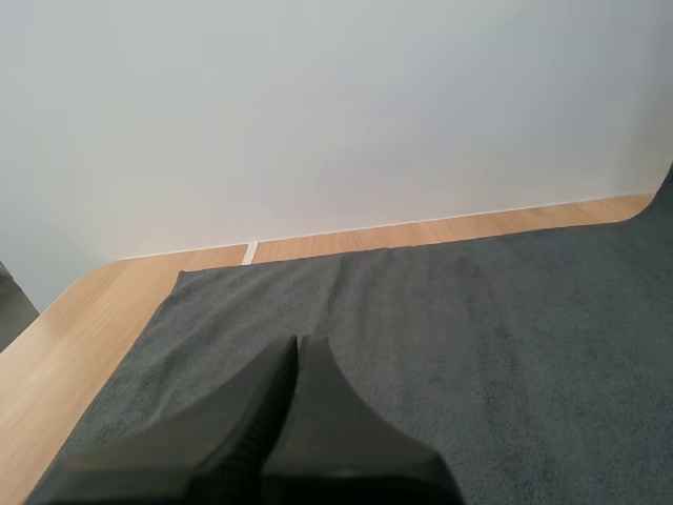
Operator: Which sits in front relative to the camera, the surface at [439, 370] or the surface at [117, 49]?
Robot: the surface at [439, 370]
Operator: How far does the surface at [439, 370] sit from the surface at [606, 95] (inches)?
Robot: 13.4 in
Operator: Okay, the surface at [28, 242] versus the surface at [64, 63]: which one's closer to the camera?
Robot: the surface at [64, 63]
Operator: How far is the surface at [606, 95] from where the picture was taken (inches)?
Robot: 16.3 in
